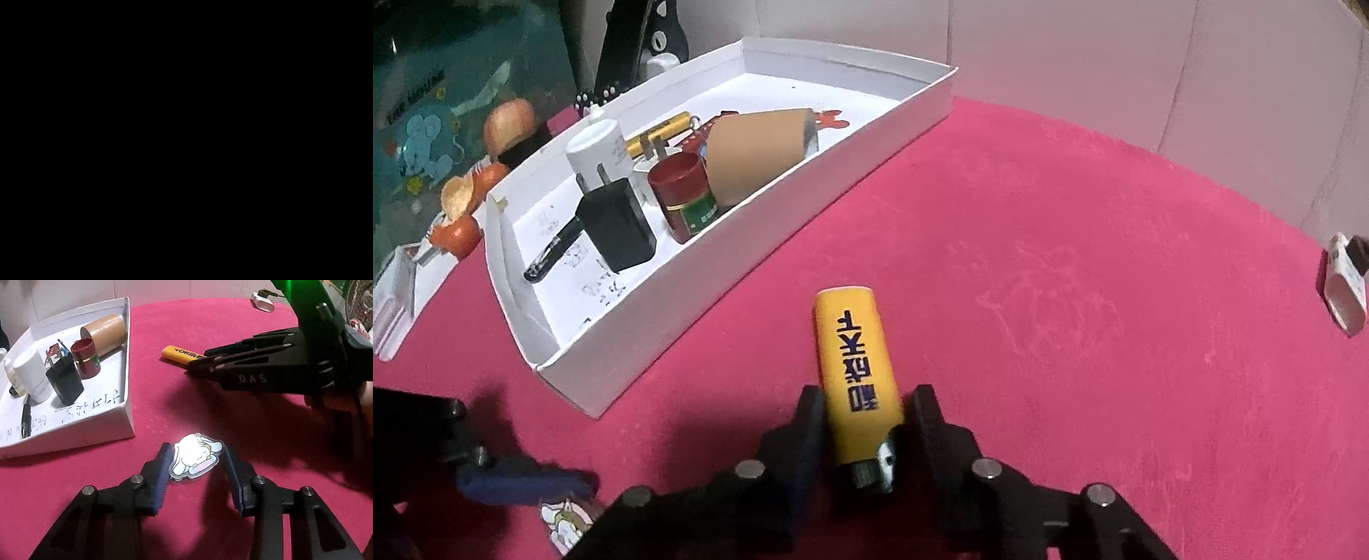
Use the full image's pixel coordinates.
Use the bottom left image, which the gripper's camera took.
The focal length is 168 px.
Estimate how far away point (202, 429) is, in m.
0.143
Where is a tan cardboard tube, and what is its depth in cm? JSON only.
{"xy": [107, 331], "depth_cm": 16.5}
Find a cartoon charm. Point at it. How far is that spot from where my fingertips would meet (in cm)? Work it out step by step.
Where the fingertips would meet: pixel (197, 453), depth ≈ 13.1 cm
Cartoon charm: pixel (196, 456), depth ≈ 11.2 cm
Ahead = object depth - fingertip depth = 11.2 - 13.1 = -1.9 cm
Right of the fingertips ≈ 0.0 cm
Down from the fingertips ≈ -0.3 cm
Total distance = √(ahead² + right² + down²) = √((-1.9)² + 0.0² + (-0.3)²) = 1.9 cm
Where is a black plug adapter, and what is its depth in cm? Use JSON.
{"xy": [64, 384], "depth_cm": 12.0}
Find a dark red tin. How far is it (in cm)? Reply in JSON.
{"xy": [87, 359], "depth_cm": 14.6}
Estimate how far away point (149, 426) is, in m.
0.139
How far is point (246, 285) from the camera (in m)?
0.425
